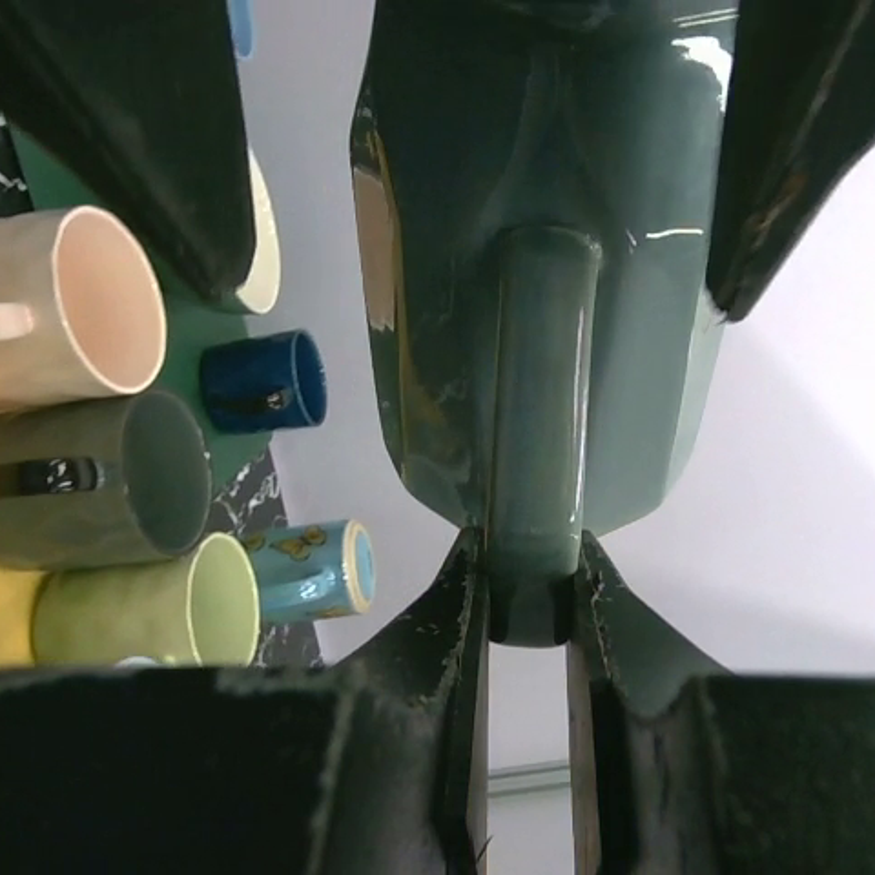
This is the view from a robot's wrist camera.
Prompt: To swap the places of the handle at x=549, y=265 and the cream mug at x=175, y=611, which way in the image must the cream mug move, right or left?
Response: right

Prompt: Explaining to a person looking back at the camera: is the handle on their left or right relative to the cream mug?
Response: left

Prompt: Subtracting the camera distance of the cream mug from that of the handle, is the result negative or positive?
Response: negative

